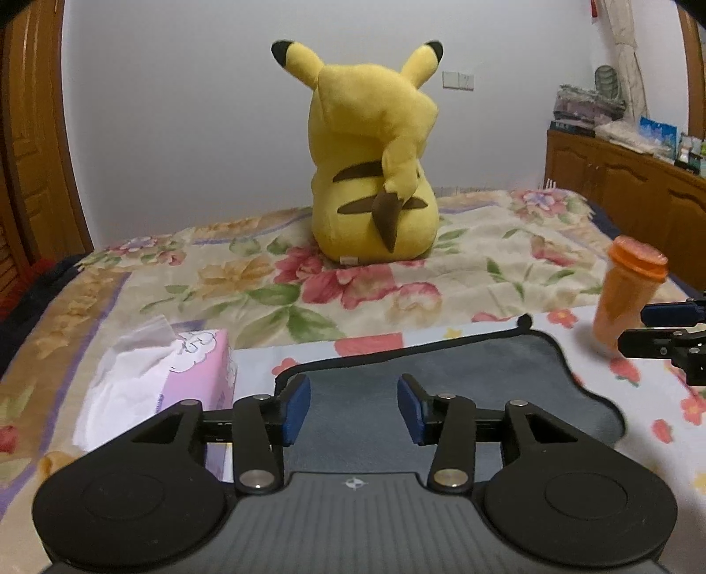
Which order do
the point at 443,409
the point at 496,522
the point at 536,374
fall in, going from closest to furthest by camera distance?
1. the point at 496,522
2. the point at 443,409
3. the point at 536,374

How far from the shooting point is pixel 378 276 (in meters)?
0.522

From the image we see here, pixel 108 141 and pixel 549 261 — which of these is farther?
pixel 108 141

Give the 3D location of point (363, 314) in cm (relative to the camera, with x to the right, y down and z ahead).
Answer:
(0.9, 1.1, 44.9)

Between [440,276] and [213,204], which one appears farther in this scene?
[213,204]

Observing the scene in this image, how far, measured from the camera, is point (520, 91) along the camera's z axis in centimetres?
130.5

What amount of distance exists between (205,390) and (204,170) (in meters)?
1.411

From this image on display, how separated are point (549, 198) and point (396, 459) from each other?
93.3 cm

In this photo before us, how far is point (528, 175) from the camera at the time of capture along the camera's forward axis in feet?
5.208

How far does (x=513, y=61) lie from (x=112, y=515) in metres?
1.953

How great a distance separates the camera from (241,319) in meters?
0.446

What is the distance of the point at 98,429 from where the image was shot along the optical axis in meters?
0.171

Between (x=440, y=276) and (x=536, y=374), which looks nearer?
(x=536, y=374)

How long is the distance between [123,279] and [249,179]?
1.011 m

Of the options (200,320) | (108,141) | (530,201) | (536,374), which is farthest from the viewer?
(108,141)

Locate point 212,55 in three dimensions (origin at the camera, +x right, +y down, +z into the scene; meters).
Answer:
(-0.632, -1.097, 1.020)

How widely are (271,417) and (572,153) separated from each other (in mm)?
1870

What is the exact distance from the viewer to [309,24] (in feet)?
3.385

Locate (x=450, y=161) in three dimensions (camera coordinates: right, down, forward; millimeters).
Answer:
(474, -730, 1506)

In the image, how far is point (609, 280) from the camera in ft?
0.957

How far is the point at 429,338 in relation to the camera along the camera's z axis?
0.365m

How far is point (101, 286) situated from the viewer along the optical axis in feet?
1.615

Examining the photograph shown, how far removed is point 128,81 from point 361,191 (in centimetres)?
143.8
